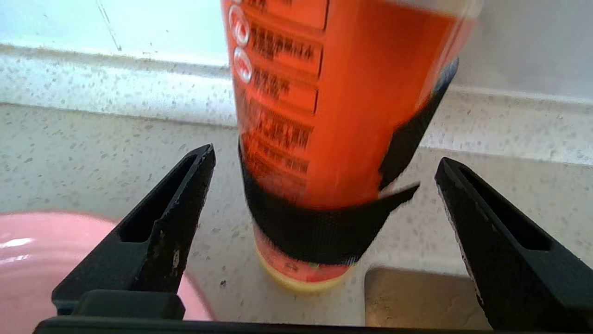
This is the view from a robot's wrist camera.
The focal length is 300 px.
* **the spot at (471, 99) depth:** 209 millimeters
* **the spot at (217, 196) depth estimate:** 193 millimeters
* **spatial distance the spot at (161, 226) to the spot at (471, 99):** 212 millimeters
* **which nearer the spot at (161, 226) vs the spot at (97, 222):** the spot at (161, 226)
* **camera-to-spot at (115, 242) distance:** 73 millimeters
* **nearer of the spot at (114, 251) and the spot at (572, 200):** the spot at (114, 251)
